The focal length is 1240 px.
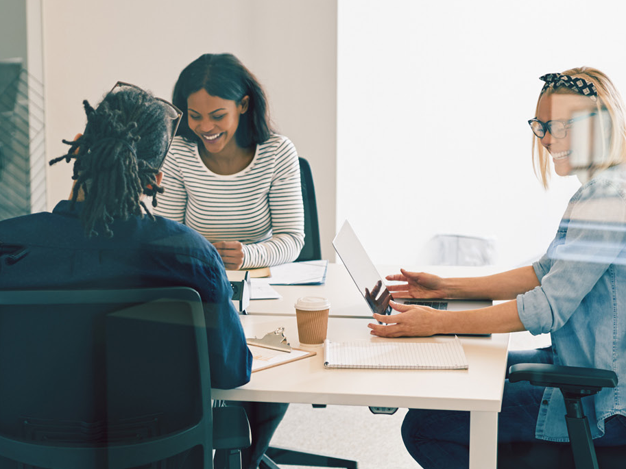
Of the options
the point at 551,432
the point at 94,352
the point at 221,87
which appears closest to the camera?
the point at 94,352

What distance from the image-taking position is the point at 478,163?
328 centimetres

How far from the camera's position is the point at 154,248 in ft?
6.35

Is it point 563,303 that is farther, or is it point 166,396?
point 563,303

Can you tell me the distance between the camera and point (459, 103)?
3356 millimetres

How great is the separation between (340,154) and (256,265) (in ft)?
3.80

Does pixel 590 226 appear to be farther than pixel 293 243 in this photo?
No

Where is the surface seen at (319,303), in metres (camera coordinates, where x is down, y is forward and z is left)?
(0.13, 2.33, -0.01)

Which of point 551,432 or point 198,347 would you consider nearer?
point 198,347

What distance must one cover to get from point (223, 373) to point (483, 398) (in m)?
0.42

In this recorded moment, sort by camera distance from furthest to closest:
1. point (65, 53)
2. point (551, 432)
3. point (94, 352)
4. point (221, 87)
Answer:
point (65, 53), point (221, 87), point (551, 432), point (94, 352)

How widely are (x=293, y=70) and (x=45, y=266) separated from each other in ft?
7.57

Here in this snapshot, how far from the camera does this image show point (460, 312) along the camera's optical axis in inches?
92.6

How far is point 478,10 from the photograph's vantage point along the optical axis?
322 centimetres

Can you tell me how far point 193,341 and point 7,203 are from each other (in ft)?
8.24

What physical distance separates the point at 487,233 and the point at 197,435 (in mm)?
1501

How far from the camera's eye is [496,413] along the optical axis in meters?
2.17

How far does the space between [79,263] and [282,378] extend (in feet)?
1.40

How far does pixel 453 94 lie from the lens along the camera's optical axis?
133 inches

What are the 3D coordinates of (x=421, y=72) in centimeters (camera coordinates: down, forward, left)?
(-46, 355, -30)

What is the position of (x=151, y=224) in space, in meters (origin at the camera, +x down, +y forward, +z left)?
(-0.02, 1.97, 0.26)

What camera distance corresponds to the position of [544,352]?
256cm

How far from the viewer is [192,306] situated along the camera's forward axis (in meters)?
1.87
